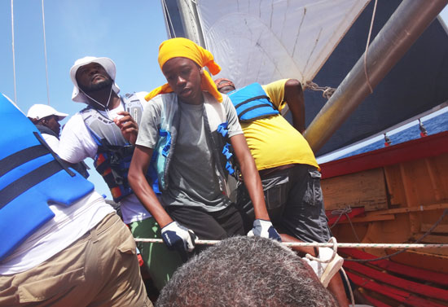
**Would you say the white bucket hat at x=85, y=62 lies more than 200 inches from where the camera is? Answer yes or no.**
no

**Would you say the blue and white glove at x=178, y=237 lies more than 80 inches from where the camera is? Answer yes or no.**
no

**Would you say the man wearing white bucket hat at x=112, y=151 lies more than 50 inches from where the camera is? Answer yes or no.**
yes

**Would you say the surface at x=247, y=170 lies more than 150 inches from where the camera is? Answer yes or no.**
no

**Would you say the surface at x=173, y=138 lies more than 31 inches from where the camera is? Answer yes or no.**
yes

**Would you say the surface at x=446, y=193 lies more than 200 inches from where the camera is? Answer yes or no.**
no

